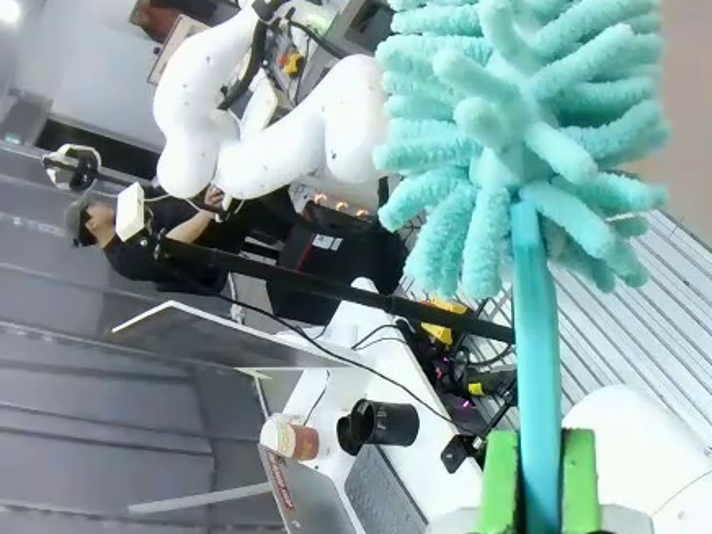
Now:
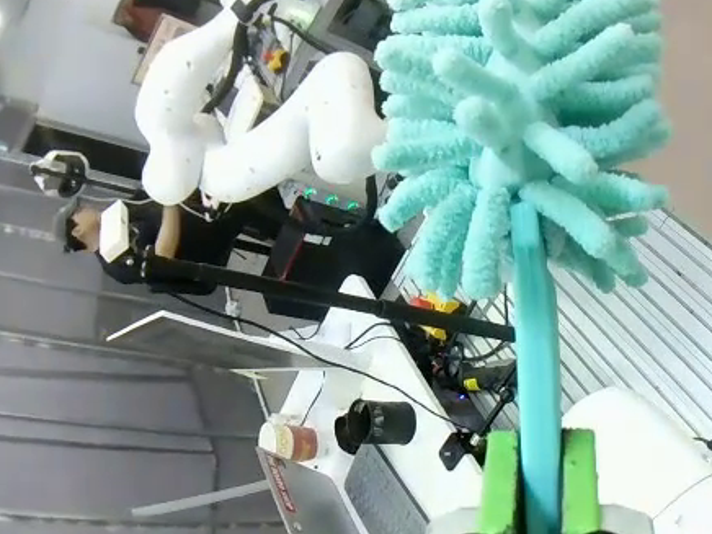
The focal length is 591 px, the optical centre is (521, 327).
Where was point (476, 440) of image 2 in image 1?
[478, 443]
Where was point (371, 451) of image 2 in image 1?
[372, 452]
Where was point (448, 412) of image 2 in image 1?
[451, 415]
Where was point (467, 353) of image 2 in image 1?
[473, 358]
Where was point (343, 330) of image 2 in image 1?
[350, 331]
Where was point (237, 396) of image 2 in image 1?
[238, 399]
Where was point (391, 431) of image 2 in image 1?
[393, 433]
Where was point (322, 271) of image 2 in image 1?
[329, 276]
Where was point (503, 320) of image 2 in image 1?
[508, 324]
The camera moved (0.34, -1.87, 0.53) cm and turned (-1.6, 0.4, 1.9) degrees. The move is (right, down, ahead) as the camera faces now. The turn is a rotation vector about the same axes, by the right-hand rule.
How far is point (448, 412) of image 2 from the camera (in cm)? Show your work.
Same point in image 1: (451, 415)
Lens distortion: small
Without the rotation = (451, 415) rotated by (1.6, -0.4, -1.9) degrees = (450, 401)
Disparity in y = 401 - 412 = -11 px
Pixels from centre = 401 - 327 = 74 px
Depth = (focal length * move down - pixels from centre * move ahead) / disparity = (591 * (-1.87) - 74 * 0.53) / (-11) = (-1105.17 - 39.22) / (-11) = -1144.39 / (-11) = 104.0 cm
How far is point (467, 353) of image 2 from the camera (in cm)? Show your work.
Same point in image 1: (473, 358)
Lens distortion: small
Without the rotation = (473, 358) rotated by (1.6, -0.4, -1.9) degrees = (470, 343)
Disparity in y = 343 - 353 = -10 px
Pixels from centre = 343 - 327 = 16 px
Depth = (focal length * move down - pixels from centre * move ahead) / disparity = (591 * (-1.87) - 16 * 0.53) / (-10) = (-1105.17 - 8.48) / (-10) = -1113.65 / (-10) = 111.4 cm
